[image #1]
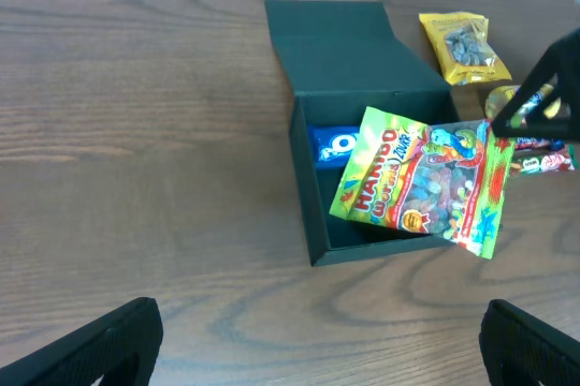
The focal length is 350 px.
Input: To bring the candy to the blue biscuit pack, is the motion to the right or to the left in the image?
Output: left
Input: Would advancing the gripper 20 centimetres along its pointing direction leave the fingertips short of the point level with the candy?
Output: Yes
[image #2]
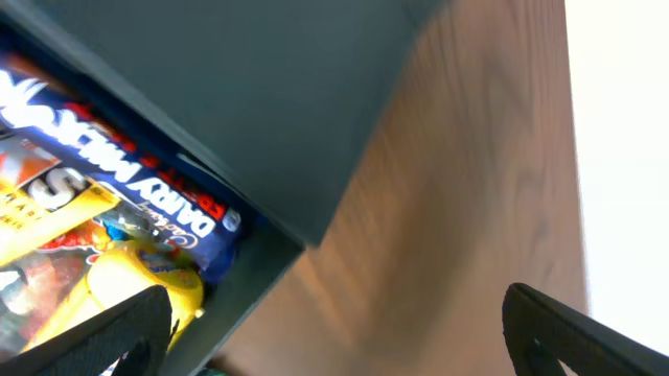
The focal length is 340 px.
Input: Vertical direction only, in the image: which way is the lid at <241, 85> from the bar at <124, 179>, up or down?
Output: up
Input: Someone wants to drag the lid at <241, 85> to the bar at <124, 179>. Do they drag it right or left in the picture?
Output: left
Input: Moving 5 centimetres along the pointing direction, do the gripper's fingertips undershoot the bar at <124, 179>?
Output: Yes
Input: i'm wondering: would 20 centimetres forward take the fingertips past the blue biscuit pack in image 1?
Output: No
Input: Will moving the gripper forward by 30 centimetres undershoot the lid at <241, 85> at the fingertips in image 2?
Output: No
